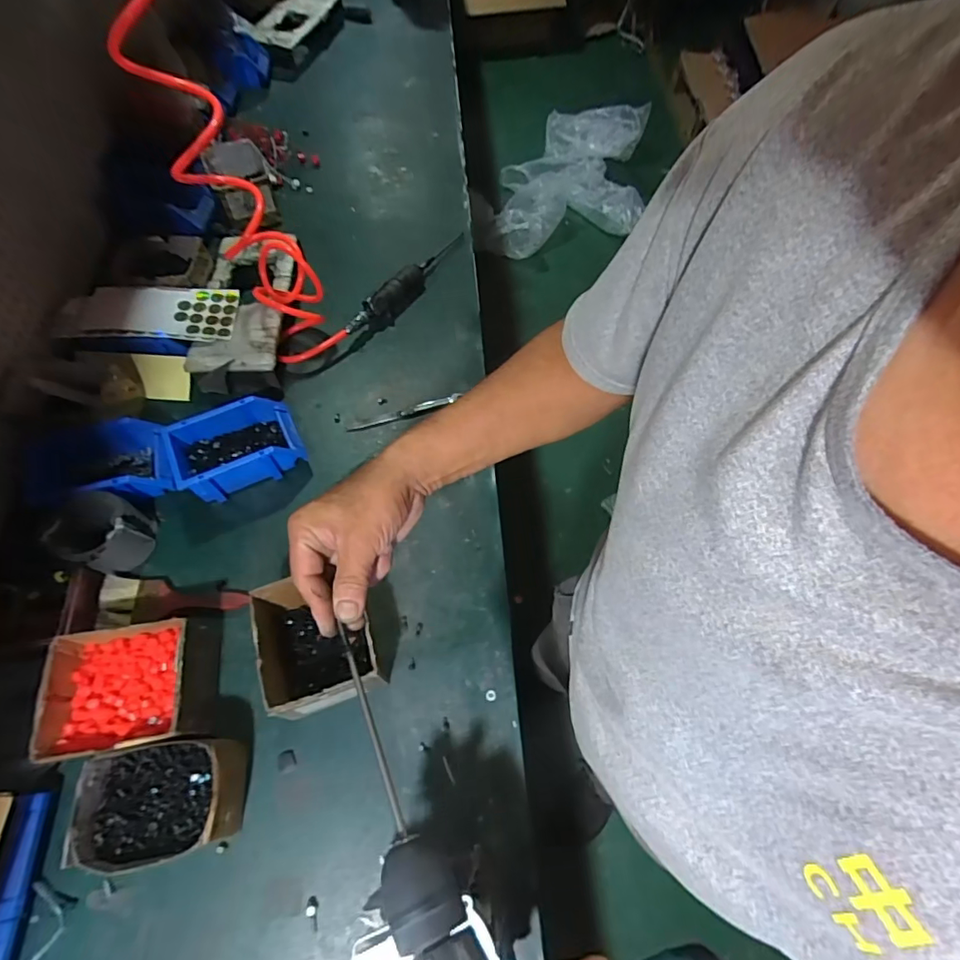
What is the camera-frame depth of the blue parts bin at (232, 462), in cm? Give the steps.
Edge pixels: (170, 472), (295, 425)
True span across the view ≈ 21.0 cm
Span in pixels = sqrt((295 - 170)^2 + (472 - 425)^2) = 134 px
Focal length ≈ 510 px
Distance from the camera = focal length * true span / span in pixels = 510 * 21.0 / 134 = 79.9 cm
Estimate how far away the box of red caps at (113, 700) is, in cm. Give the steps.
Edge pixels: (36, 702), (219, 673)
True span across the view ≈ 22.8 cm
Span in pixels = sqrt((219 - 36)^2 + (702 - 673)^2) = 185 px
Distance from the camera = focal length * true span / span in pixels = 510 * 22.8 / 185 = 62.9 cm
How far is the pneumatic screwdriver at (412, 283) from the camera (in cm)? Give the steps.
Edge pixels: (366, 327), (463, 231)
True span across the view ≈ 26.8 cm
Span in pixels = sqrt((463 - 366)^2 + (327 - 231)^2) = 136 px
Distance from the camera = focal length * true span / span in pixels = 510 * 26.8 / 136 = 100.5 cm
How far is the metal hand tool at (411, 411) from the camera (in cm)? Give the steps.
Edge pixels: (349, 432), (462, 394)
True span across the view ≈ 20.7 cm
Span in pixels = sqrt((462 - 349)^2 + (432 - 394)^2) = 119 px
Distance from the camera = focal length * true span / span in pixels = 510 * 20.7 / 119 = 88.7 cm
